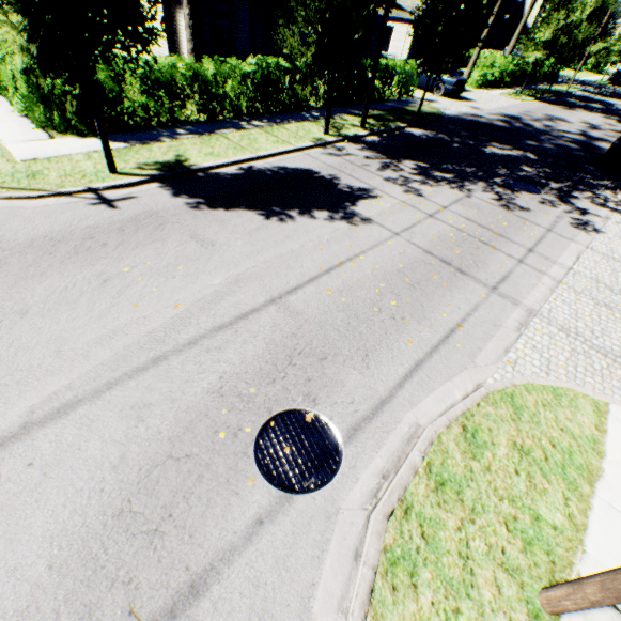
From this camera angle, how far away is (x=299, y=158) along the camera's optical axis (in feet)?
38.5

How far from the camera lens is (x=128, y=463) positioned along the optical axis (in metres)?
4.02

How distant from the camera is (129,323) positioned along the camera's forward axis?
219 inches

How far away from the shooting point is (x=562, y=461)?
4.56 meters

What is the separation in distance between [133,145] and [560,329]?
12.1m

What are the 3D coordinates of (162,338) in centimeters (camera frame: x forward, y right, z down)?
(543, -230, 44)

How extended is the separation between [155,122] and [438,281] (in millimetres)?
11044

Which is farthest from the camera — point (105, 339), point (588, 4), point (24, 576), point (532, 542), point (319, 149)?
point (588, 4)

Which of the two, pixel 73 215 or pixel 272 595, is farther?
pixel 73 215

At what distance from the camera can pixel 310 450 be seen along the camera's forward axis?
4369mm

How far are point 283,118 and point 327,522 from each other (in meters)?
14.9

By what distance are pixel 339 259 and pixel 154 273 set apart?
12.3 ft

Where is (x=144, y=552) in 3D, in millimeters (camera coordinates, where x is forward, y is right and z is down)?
(3416, -1656, 2428)

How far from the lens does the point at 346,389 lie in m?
5.16

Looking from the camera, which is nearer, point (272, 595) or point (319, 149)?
point (272, 595)

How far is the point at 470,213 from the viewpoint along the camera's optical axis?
10.3 m

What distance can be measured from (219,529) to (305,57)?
13145 mm

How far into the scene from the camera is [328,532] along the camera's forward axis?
370 centimetres

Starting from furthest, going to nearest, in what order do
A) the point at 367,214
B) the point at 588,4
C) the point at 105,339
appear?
the point at 588,4 > the point at 367,214 > the point at 105,339

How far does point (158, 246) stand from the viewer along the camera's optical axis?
717 cm

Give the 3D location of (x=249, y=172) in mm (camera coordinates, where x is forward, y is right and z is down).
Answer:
(10392, -1790, -4084)

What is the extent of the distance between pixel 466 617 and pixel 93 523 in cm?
389

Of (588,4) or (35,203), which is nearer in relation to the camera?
(35,203)
